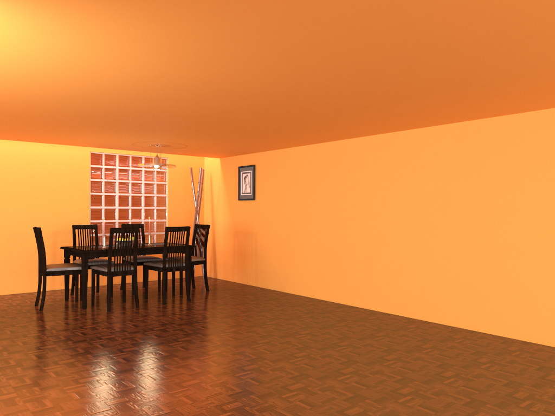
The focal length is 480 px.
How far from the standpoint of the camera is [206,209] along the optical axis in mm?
7099

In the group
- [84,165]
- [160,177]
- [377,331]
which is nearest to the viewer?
[377,331]

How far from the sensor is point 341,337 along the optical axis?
3.69 meters

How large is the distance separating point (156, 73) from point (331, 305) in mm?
3147

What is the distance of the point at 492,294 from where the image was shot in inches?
149

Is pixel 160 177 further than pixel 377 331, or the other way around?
pixel 160 177

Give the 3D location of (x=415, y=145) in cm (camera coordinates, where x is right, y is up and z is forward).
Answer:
(125, 56, 434)

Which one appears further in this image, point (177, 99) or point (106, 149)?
point (106, 149)

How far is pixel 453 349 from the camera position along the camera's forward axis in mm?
3367

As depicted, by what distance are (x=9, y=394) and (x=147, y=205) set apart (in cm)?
423

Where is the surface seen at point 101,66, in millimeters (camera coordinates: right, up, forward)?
(-919, 735, 2503)

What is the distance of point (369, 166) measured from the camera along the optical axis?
4.74 meters

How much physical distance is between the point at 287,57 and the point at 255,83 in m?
0.51

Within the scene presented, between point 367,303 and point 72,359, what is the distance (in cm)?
276

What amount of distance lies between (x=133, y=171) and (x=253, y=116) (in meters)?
3.22

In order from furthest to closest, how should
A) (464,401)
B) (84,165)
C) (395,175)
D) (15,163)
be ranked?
1. (84,165)
2. (15,163)
3. (395,175)
4. (464,401)

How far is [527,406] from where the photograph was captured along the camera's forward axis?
93.9 inches

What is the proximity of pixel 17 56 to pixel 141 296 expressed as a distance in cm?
353

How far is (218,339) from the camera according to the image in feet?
11.9

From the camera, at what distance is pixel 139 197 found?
21.4ft

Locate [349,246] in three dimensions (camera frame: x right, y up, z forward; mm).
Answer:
(739, -399, 4945)

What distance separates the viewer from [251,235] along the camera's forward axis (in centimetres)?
624

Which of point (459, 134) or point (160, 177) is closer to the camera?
point (459, 134)
